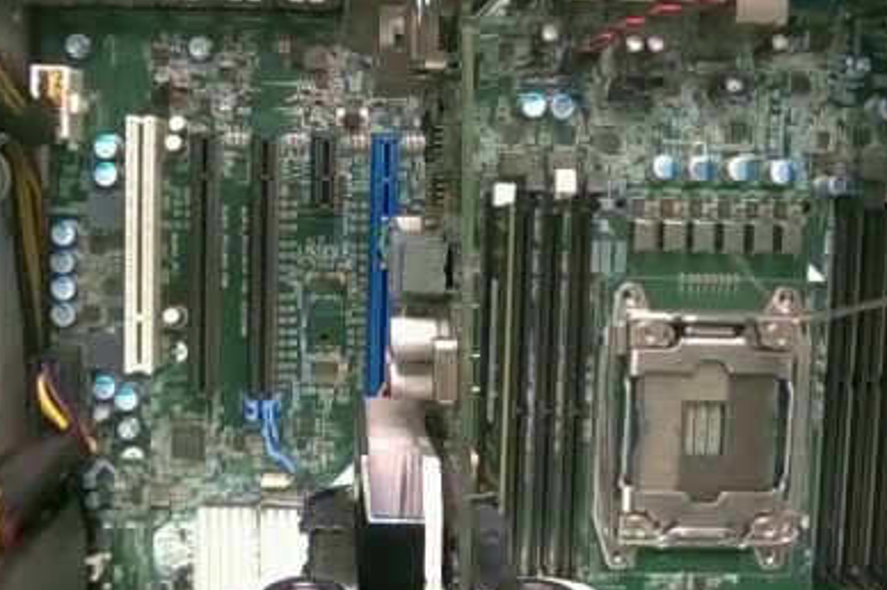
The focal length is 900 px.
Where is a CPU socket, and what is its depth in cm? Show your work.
Pixel: (705, 392)
Opposite edges: (700, 547), (706, 314)
Apparent size = sqrt((706 - 700)**2 + (547 - 314)**2) = 233 px
Actual size ~ 8.3 cm
Depth = focal length * actual size / apparent size = 900 * 8.3 / 233 = 32.1 cm
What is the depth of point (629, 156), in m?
0.31
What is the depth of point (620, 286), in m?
0.32
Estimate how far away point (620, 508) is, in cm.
31.8
